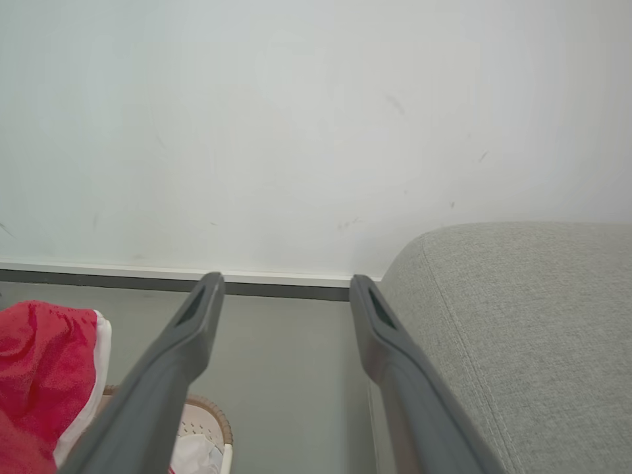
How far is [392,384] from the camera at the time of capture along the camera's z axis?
72 millimetres

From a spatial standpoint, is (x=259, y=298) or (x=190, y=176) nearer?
(x=190, y=176)

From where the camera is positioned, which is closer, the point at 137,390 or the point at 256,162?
the point at 137,390

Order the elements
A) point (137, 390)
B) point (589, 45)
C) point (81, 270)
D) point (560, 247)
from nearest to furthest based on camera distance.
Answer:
point (137, 390), point (560, 247), point (589, 45), point (81, 270)

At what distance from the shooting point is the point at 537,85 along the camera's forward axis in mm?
534

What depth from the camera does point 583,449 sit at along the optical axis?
0.172 m

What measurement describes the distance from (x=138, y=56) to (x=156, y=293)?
1.700 ft

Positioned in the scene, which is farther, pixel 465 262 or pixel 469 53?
pixel 469 53

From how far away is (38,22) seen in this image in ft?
1.680

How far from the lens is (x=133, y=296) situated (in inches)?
30.13

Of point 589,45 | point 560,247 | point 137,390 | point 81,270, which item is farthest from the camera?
point 81,270

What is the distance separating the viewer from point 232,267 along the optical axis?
0.745 meters

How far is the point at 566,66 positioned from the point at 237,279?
0.709 m

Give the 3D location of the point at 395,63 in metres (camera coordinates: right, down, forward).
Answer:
(0.123, -0.270, 0.530)

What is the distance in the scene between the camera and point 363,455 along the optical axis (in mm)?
472

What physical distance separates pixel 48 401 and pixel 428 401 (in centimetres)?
32.3

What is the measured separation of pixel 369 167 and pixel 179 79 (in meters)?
0.366

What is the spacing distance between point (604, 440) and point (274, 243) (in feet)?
1.961

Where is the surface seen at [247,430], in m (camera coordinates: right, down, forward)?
(-0.113, 0.318, 0.499)

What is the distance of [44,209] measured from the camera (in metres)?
0.689

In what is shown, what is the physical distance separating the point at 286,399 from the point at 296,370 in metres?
0.063

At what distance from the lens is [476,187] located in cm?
62.1

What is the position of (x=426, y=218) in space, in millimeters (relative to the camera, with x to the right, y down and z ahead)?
(216, -36, 657)
